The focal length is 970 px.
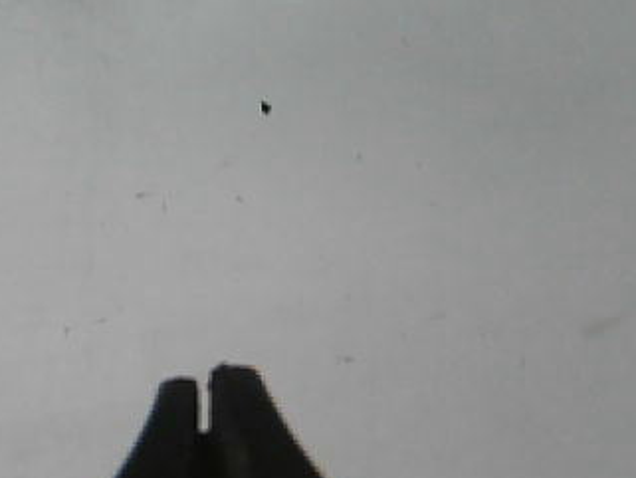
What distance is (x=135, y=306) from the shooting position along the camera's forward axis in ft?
1.10

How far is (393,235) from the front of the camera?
34.8cm

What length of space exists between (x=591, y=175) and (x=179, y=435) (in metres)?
0.29

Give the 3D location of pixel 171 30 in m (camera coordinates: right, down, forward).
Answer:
(-0.059, -0.084, 0.388)

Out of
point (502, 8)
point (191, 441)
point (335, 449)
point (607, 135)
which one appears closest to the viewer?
point (191, 441)

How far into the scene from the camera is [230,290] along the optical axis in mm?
338

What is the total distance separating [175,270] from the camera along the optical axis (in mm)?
341

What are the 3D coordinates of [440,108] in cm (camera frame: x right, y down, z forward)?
(4.6, -4.9, 37.2)

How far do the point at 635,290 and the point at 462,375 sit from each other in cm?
6.5

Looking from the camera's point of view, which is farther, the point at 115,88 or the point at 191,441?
the point at 115,88

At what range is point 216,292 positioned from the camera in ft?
1.11

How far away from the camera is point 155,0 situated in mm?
395

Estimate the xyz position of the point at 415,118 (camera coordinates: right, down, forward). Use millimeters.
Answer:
(36, -45, 370)

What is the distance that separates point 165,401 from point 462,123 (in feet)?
0.92

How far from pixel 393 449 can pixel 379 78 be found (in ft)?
0.47

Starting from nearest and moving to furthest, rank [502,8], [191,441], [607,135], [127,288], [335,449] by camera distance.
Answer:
[191,441] < [335,449] < [127,288] < [607,135] < [502,8]

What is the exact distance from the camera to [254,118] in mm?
369

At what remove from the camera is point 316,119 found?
0.37 meters

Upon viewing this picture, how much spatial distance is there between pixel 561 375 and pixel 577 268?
39 mm

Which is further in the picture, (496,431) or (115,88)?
(115,88)

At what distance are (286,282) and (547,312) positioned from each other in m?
0.09

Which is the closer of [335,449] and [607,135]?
[335,449]

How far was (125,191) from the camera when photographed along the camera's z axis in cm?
35.5
